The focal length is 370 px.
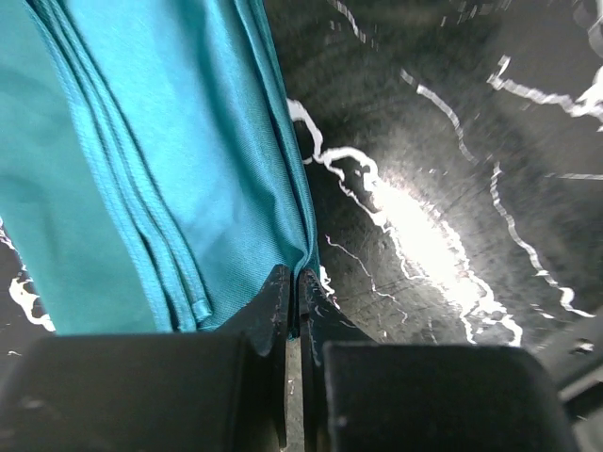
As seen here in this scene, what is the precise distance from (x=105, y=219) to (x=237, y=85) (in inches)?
3.79

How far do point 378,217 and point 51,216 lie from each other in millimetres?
167

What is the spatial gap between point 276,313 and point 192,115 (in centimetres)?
12.2

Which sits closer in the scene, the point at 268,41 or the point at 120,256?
the point at 268,41

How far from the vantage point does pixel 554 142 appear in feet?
0.543

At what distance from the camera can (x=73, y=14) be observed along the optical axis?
172 mm

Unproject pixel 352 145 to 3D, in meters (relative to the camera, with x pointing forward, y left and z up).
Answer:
(0.175, -0.024, 0.040)

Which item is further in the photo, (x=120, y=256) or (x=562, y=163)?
(x=120, y=256)

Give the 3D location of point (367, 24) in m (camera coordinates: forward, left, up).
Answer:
(0.165, -0.029, 0.093)

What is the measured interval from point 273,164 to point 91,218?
0.328 feet

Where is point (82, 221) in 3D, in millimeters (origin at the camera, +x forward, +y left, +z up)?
(187, 113, 4)

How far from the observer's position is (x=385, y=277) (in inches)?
7.26

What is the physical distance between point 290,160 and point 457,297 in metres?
0.106

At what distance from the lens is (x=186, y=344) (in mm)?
32

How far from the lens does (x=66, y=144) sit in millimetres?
182

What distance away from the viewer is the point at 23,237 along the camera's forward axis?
0.189m

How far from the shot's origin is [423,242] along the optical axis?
0.589 feet

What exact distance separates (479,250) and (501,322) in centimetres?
3.9

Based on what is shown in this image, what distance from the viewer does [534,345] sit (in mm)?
183

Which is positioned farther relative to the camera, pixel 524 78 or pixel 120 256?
pixel 120 256

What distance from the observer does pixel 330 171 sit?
7.02 inches
